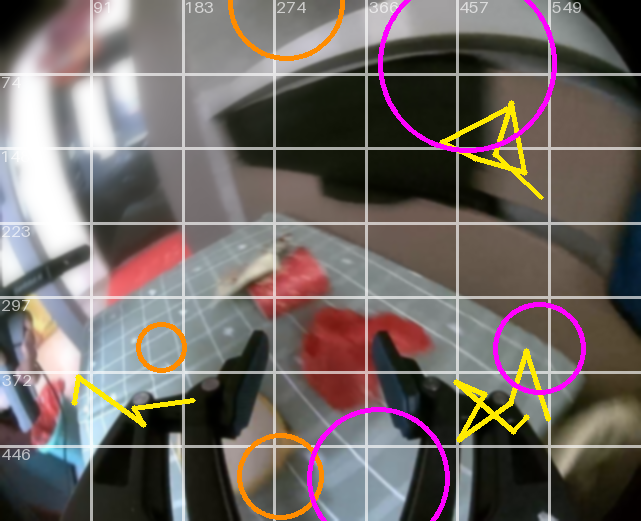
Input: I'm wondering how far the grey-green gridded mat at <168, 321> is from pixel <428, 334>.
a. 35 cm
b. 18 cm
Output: a
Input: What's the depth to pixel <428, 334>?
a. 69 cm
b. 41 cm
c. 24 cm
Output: c
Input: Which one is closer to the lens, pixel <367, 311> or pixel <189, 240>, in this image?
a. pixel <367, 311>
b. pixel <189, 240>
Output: a
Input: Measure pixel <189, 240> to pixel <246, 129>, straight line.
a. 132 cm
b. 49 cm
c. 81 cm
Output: b
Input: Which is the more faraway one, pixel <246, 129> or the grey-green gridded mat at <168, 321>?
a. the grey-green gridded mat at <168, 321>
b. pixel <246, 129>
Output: b
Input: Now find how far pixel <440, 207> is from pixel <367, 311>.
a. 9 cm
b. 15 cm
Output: b
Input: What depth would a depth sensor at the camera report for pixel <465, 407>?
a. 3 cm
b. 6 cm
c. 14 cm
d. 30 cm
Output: b
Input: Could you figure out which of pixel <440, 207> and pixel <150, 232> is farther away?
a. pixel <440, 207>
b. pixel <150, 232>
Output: b
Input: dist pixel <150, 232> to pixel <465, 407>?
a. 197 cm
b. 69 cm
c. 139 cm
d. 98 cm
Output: c
